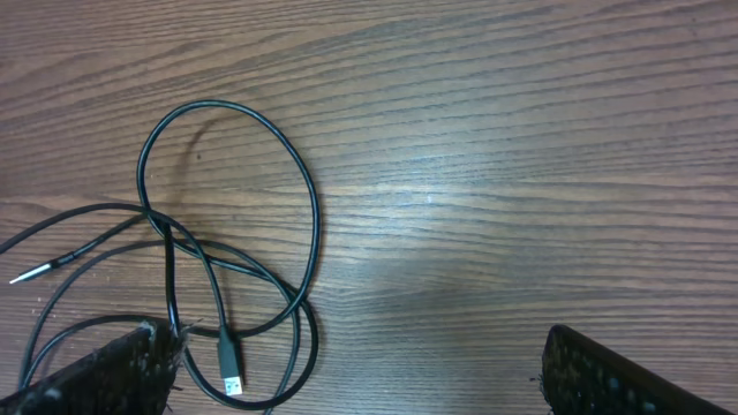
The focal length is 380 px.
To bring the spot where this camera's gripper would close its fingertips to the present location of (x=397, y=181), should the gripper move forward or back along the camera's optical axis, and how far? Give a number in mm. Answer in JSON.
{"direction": "forward", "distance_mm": 166}

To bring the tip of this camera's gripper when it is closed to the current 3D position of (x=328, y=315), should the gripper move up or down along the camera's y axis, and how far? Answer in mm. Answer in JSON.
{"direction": "down", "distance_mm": 42}

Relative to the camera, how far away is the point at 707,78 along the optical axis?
0.770 feet

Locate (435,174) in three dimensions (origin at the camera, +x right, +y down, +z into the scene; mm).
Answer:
(48, -21, 257)

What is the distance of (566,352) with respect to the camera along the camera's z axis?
8.5 centimetres

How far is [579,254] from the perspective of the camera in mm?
239

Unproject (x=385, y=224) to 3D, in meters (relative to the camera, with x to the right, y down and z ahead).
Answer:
(0.014, 0.013, 0.261)

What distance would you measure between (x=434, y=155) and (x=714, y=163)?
0.172 metres

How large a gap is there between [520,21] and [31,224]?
411mm

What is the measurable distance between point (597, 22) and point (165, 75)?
1.045 feet

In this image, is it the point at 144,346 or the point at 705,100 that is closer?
the point at 144,346

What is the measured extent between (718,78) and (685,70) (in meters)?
0.019

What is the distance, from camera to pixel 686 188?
23.2cm

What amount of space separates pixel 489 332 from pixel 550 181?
10.7 centimetres

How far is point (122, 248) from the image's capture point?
292 millimetres

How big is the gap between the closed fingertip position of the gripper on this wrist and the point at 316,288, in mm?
176

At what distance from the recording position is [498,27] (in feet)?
0.845

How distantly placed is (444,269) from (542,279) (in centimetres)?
6.3

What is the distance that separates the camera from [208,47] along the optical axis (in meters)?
0.292

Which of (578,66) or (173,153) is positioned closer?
(578,66)

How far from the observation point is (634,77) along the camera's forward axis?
24.1cm

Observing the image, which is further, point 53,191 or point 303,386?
point 53,191

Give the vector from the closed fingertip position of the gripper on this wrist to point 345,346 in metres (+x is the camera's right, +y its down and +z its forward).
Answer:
(-0.014, 0.063, 0.164)

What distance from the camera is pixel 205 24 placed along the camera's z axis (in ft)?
0.964

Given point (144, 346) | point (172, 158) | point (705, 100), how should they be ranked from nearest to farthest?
point (144, 346) → point (705, 100) → point (172, 158)

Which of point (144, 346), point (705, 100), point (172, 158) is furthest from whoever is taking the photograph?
point (172, 158)

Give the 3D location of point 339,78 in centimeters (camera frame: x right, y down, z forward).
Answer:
(-1.9, -9.2, 27.3)
